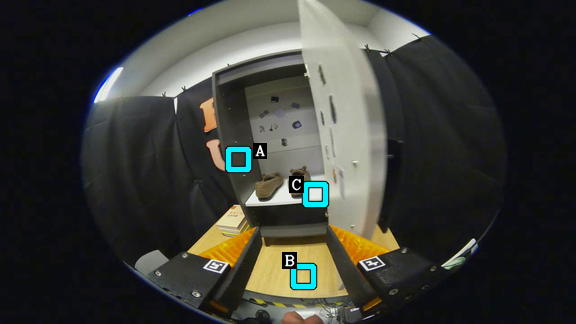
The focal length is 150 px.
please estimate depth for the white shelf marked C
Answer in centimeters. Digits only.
54.3

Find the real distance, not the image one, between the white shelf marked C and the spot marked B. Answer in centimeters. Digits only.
39.8

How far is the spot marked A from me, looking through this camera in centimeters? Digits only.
58.2

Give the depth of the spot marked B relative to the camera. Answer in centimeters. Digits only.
42.8

